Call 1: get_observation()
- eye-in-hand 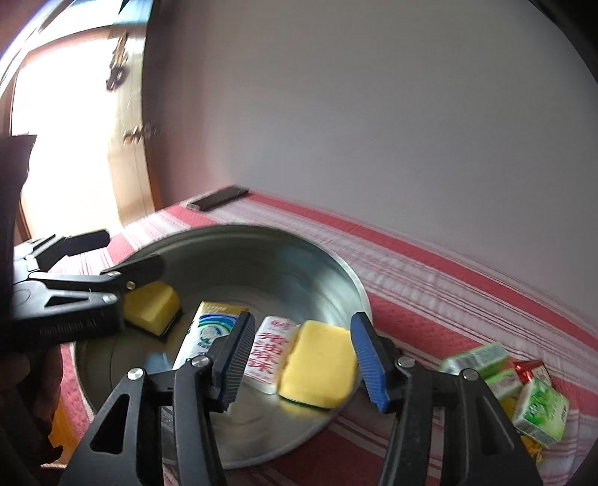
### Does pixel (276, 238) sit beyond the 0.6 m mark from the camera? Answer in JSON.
{"answer": false}

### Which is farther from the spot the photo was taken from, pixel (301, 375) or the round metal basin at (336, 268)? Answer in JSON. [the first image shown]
{"answer": "round metal basin at (336, 268)"}

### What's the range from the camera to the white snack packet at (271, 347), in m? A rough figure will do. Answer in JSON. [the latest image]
{"answer_m": 0.18}

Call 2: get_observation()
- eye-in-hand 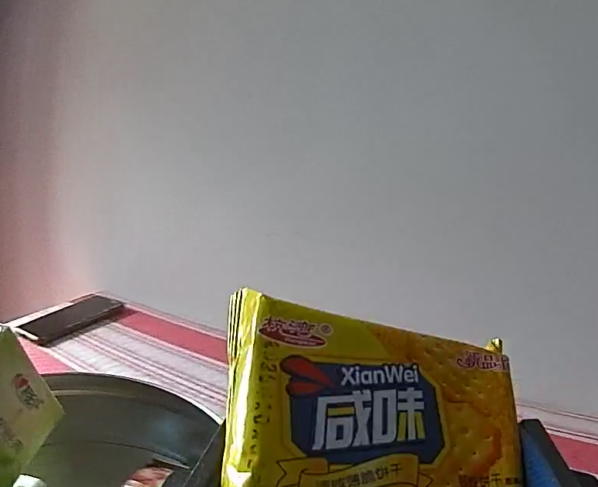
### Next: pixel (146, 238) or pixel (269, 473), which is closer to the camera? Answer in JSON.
{"answer": "pixel (269, 473)"}

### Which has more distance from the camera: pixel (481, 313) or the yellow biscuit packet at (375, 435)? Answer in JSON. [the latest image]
{"answer": "pixel (481, 313)"}

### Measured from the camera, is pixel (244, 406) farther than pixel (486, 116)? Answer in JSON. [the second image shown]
{"answer": false}

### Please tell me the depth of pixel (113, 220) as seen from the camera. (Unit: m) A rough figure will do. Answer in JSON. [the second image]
{"answer_m": 0.66}

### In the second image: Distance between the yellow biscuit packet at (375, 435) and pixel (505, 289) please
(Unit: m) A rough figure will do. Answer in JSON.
{"answer_m": 0.36}

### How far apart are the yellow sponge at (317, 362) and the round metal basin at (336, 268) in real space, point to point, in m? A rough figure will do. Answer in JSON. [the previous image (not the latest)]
{"answer_m": 0.09}

